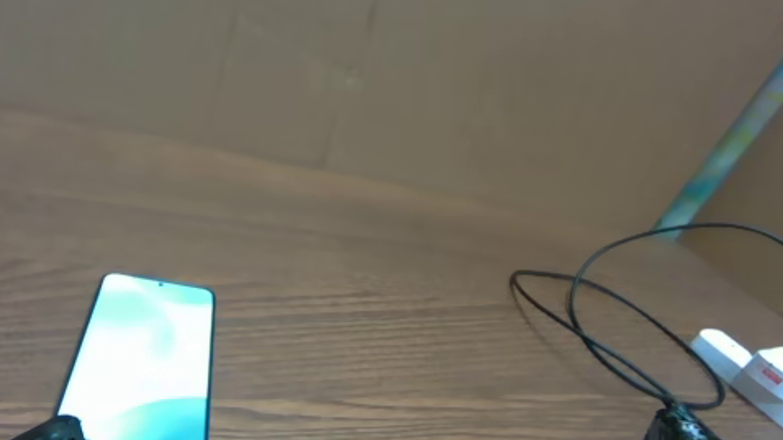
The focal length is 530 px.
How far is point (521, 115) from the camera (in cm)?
72.9
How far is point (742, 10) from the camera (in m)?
0.759
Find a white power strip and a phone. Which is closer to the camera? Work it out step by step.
White power strip: at (775, 380), depth ~ 52.0 cm
Phone: at (138, 385), depth ~ 28.5 cm
Depths: 28.5 < 52.0
Closer: phone
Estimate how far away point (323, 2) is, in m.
0.562
